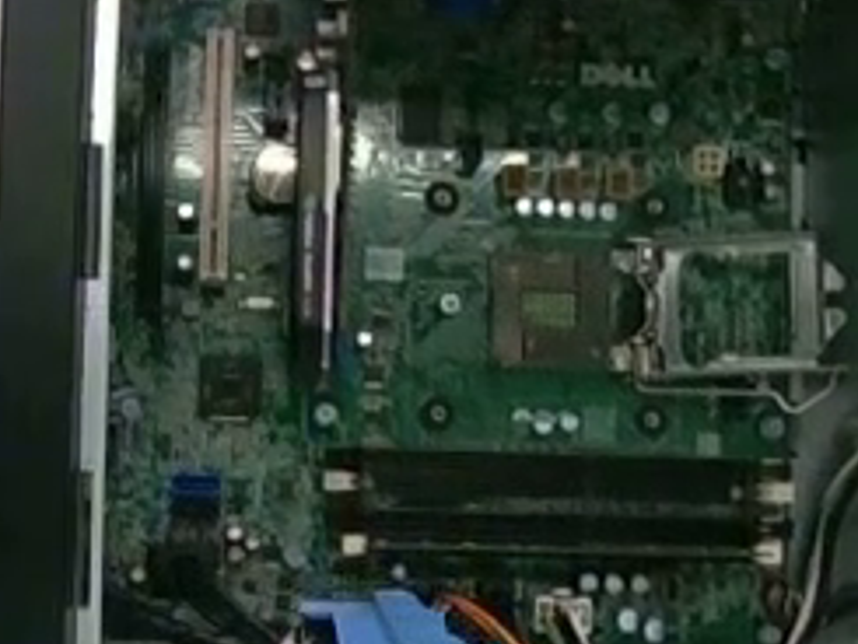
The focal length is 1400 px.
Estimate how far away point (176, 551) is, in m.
0.460
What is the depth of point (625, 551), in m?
0.471
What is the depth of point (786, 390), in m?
0.484
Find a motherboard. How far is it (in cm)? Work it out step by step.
Pixel: (467, 288)
Opposite edges: (431, 585), (488, 17)
Apparent size = √((488 − 431)² + (585 − 17)²) = 571 px
True size ≈ 20.0 cm
Distance = focal length × true size / apparent size = 1400 × 20.0 / 571 = 49.0 cm
